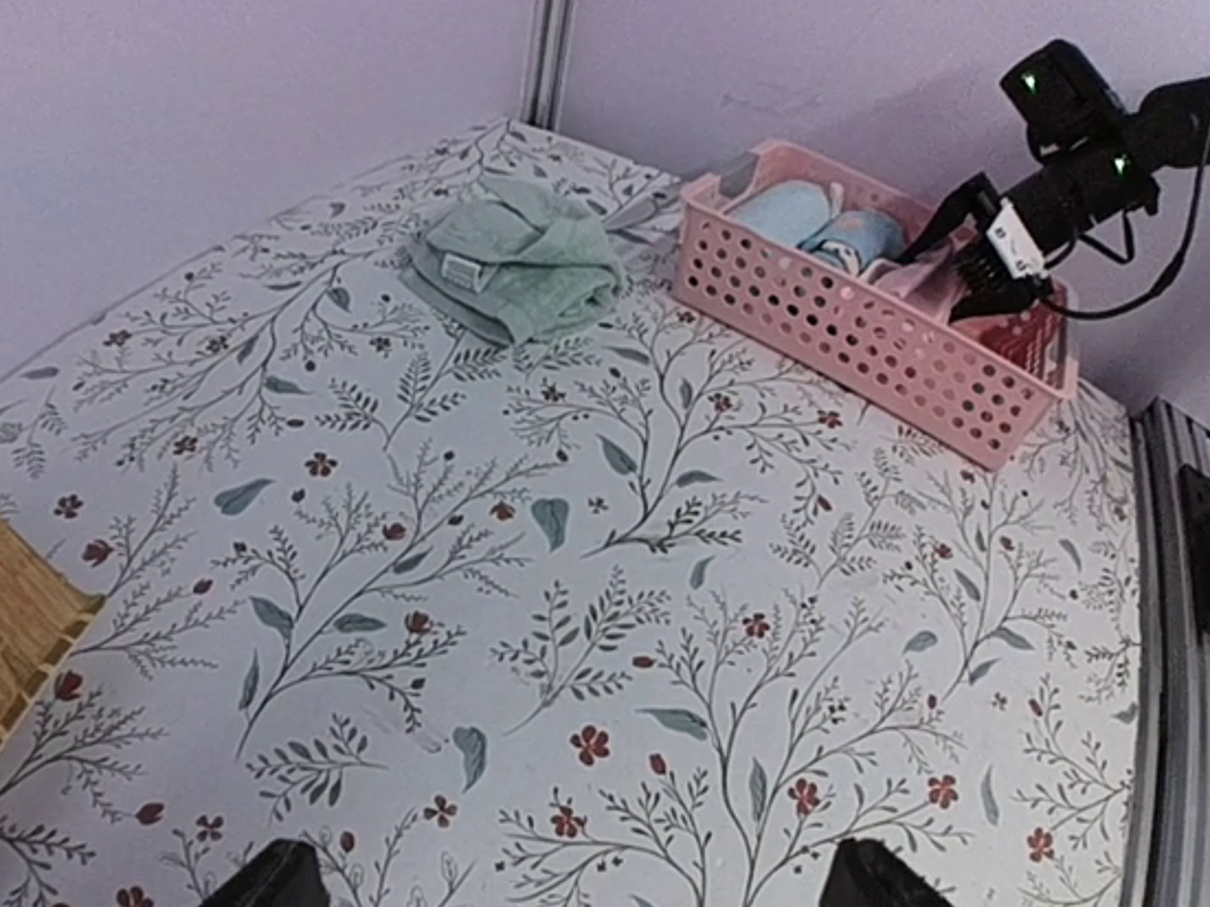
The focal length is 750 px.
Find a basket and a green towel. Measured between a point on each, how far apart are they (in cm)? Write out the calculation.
Basket: pixel (978, 383), depth: about 42.9 cm
Green towel: pixel (519, 264), depth: about 45.2 cm
Difference across the image: about 30.2 cm
Depth difference = 45.2 - 42.9 = 2.3 cm
Total distance = sqrt(difference across the image^2 + depth difference^2) = sqrt(30.2^2 + 2.3^2) = 30.3 cm
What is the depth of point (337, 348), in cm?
44.1
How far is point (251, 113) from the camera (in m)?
0.465
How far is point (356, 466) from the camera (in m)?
0.381
